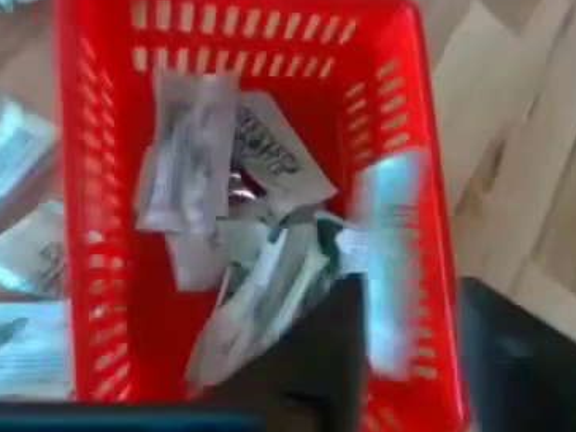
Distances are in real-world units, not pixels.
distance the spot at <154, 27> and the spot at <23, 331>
Approximately 0.107 meters.

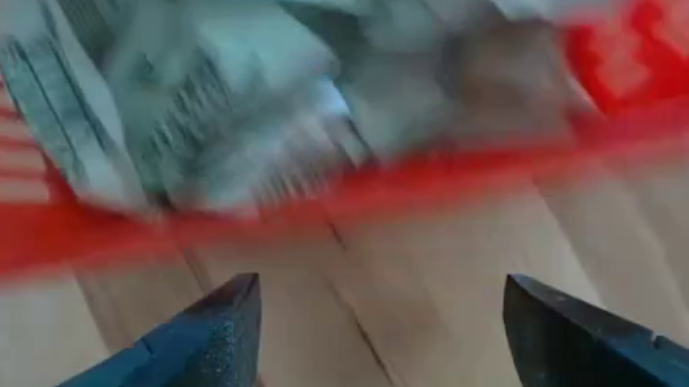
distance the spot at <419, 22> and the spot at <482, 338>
Approximately 0.078 meters.

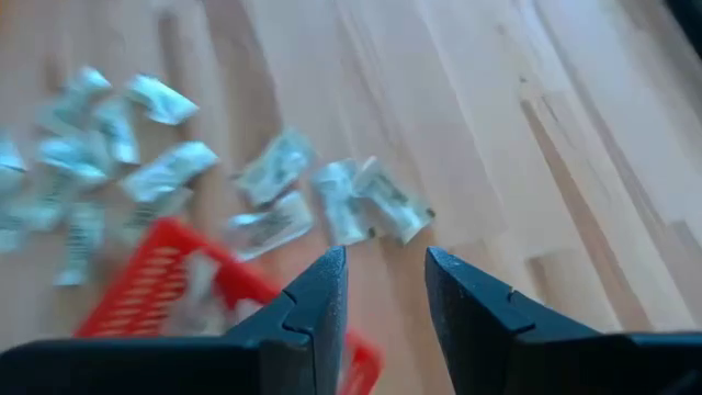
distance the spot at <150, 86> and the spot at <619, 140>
Approximately 0.366 meters.

